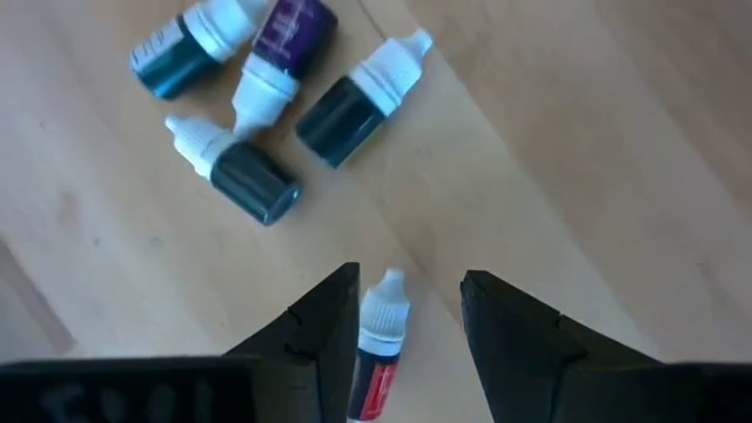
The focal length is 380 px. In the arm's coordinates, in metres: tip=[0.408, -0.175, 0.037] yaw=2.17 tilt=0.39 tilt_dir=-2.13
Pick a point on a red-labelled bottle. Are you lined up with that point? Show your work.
Red-labelled bottle: pixel (378, 351)
Spot straight below the gripper: (419, 271)
Gap right in the image ≈ -0.012 m
Gap up in the image ≈ -0.023 m
Image right, in the arm's axes = (cos(yaw), sin(yaw)) = (cos(2.17), sin(2.17)) = (-0.564, 0.826)
Image up, in the arm's axes = (-sin(yaw), cos(yaw)) = (-0.826, -0.564)
Move = gap right · image right + gap up · image up = -0.012 · (-0.564, 0.826) + (-0.023) · (-0.826, -0.564) = (0.026, 0.003) m
Goal = tip + move = (0.408, -0.175) + (0.026, 0.003) = (0.434, -0.172) m
Length of the move = √(0.026² + 0.003²) = 0.026 m
Lined up (within 0.02 m)? 0.026 ≥ 0.02, so no
